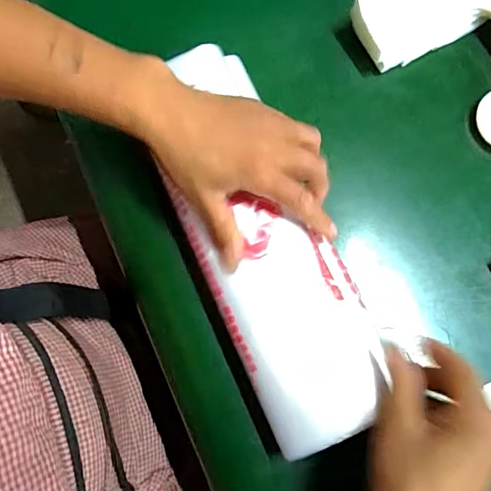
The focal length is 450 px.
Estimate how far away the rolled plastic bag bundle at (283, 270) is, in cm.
32.9
